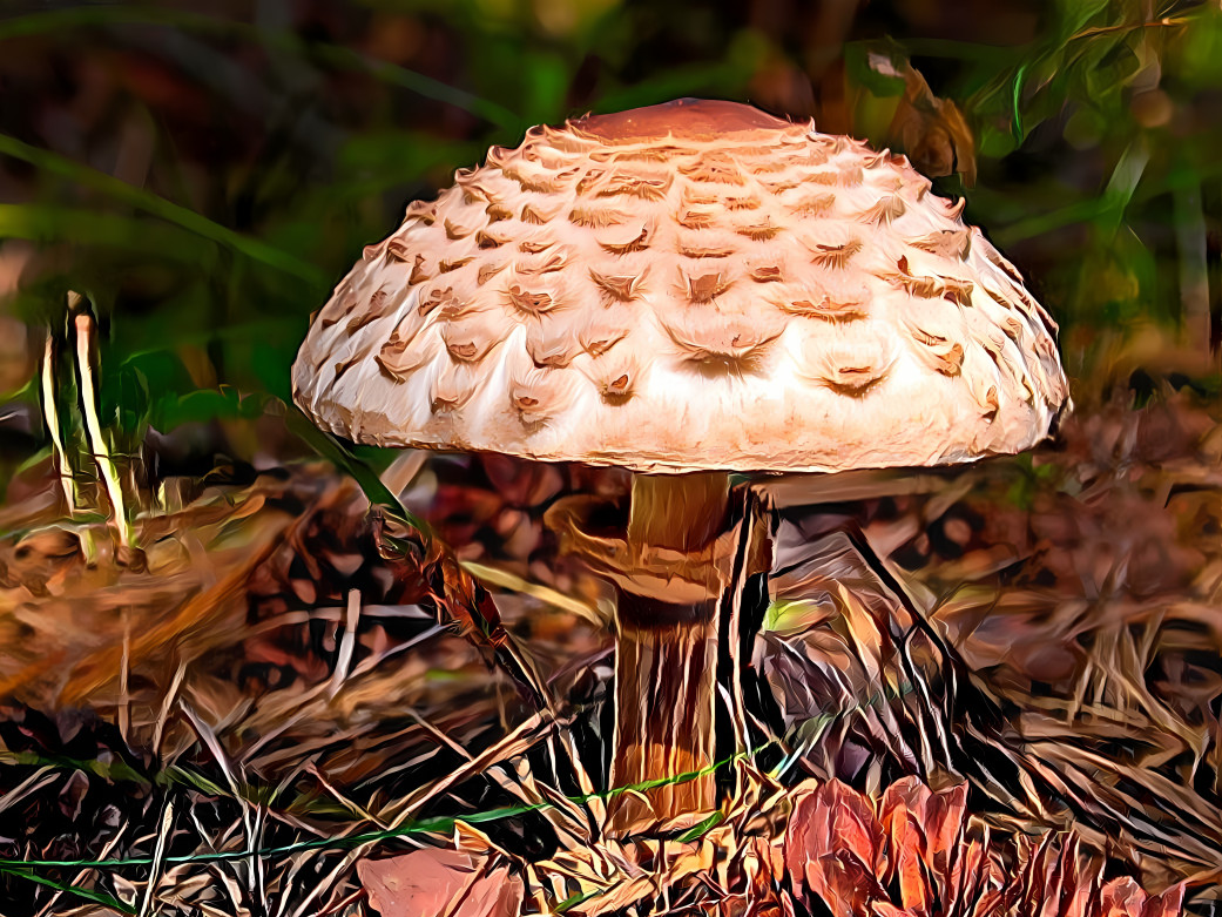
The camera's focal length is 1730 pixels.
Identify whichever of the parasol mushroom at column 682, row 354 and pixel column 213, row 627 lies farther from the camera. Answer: pixel column 213, row 627
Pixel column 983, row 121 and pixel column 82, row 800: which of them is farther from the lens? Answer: pixel column 983, row 121
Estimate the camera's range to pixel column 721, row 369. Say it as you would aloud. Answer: two hundred sixty millimetres
